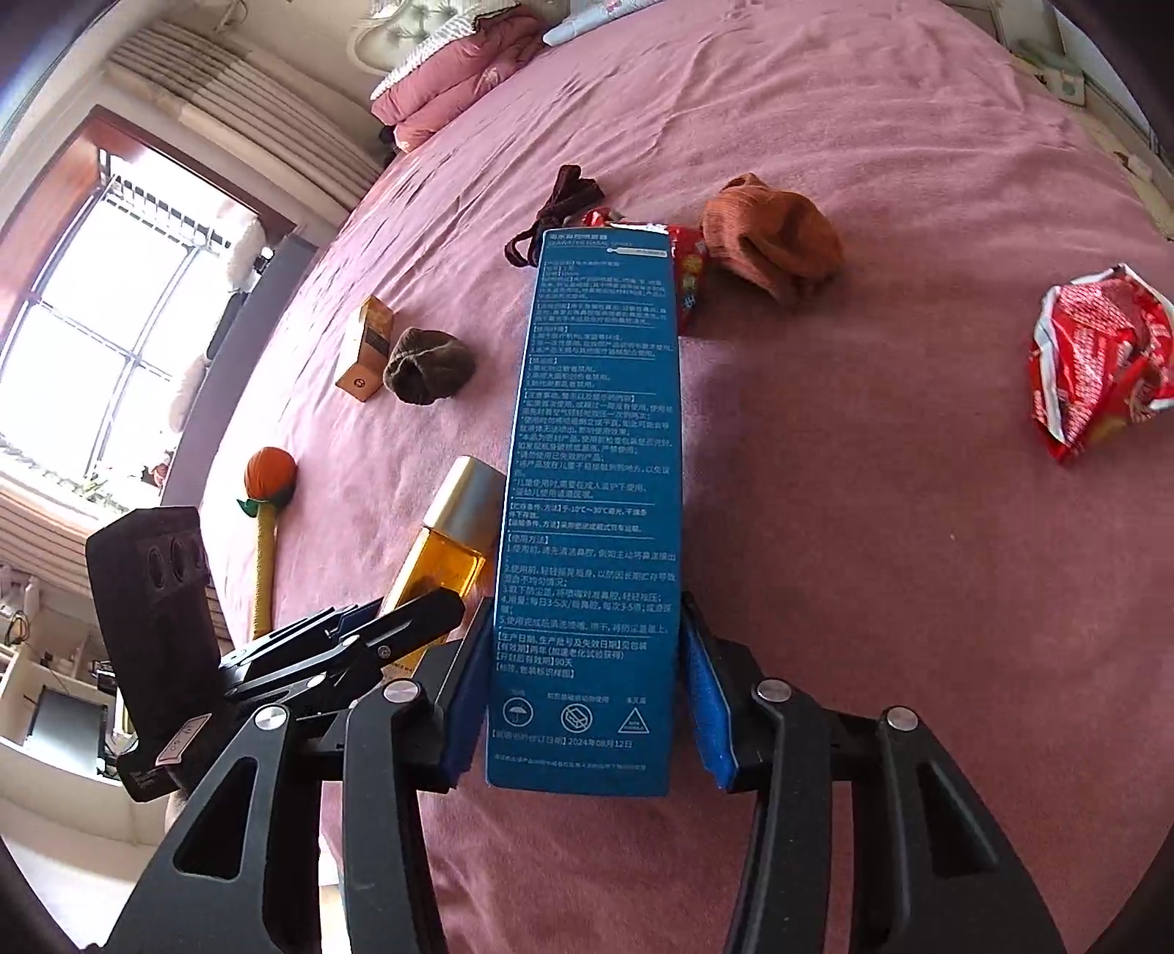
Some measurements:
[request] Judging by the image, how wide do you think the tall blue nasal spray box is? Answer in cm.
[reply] ~4.4cm
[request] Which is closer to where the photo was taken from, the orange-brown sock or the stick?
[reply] the orange-brown sock
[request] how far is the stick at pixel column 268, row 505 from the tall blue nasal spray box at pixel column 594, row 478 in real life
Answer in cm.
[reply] ~49.7cm
